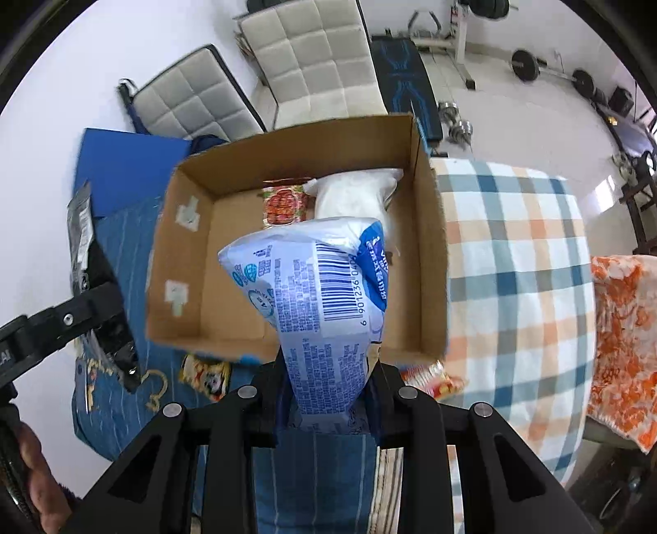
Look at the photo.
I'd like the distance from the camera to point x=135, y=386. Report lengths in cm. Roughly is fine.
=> 11 centimeters
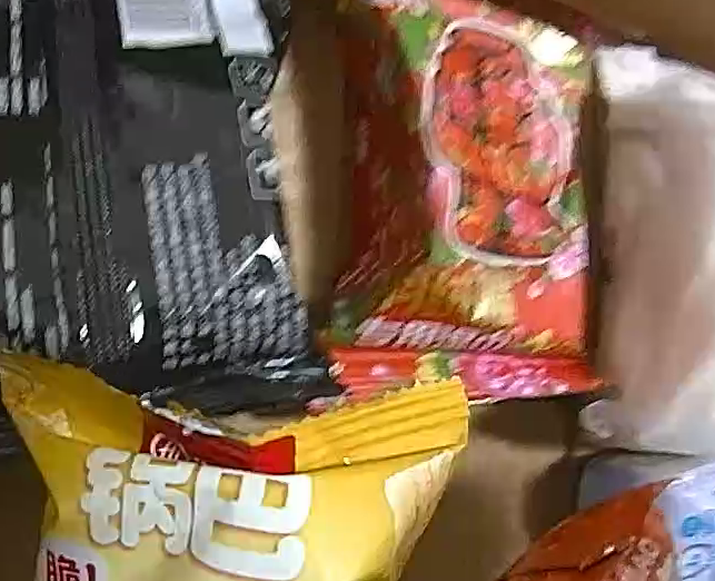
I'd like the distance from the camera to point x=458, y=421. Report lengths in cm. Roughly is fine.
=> 10 centimeters
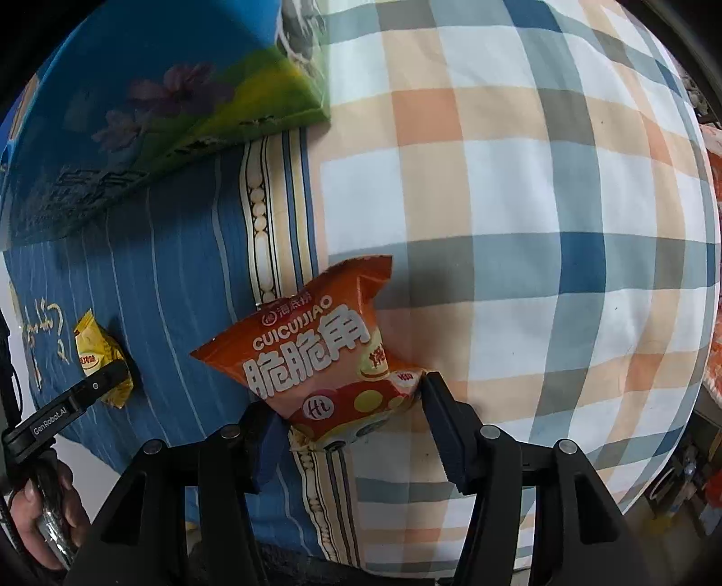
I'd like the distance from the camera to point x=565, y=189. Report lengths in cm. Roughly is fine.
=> 9 centimeters
